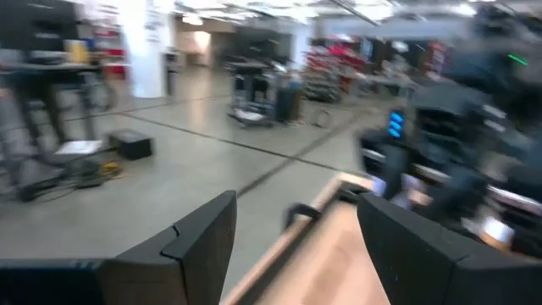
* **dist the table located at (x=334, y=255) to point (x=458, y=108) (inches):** 13.8
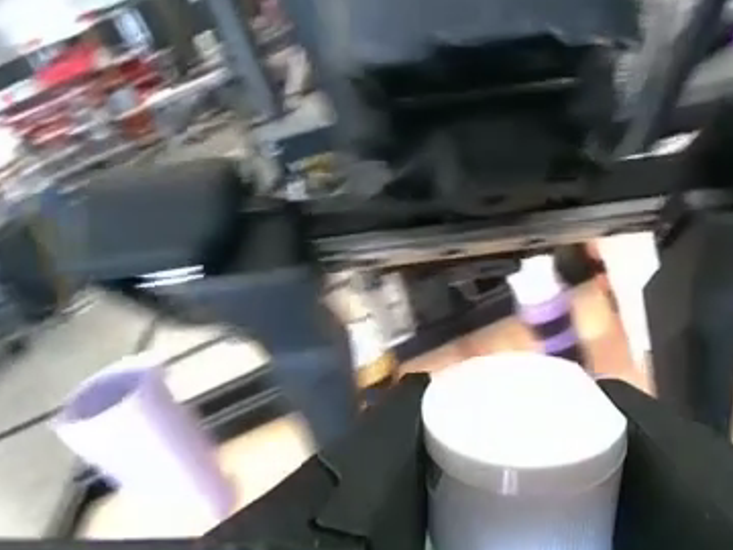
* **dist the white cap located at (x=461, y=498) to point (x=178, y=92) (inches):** 222.2
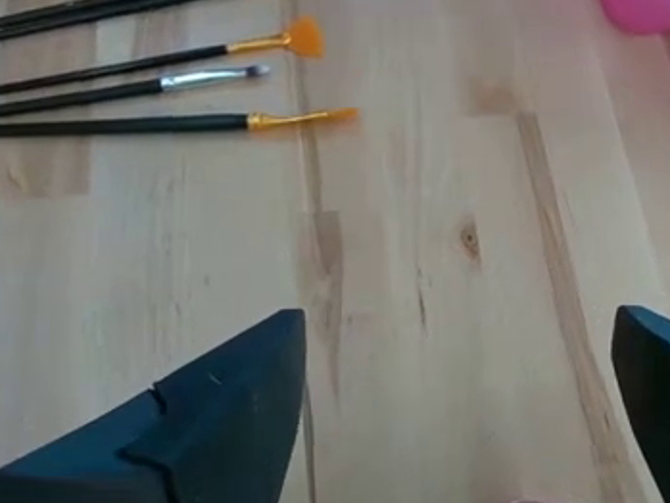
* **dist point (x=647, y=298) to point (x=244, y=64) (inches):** 9.1
